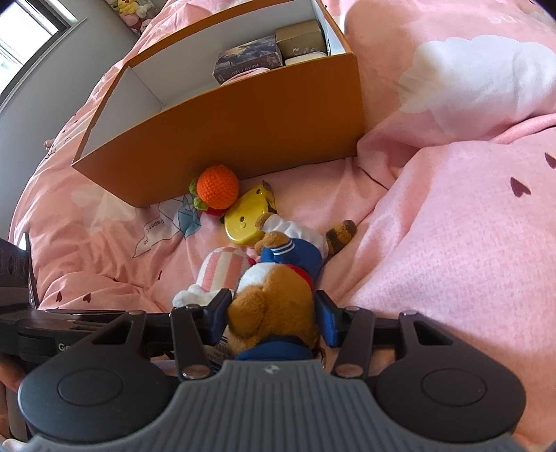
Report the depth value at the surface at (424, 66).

I'd estimate 6.1 in.

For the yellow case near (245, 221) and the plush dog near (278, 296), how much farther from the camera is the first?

The yellow case near (245, 221) sits 4.6 in further back.

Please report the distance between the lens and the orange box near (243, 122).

The orange box near (243, 122) sits about 7.8 in away.

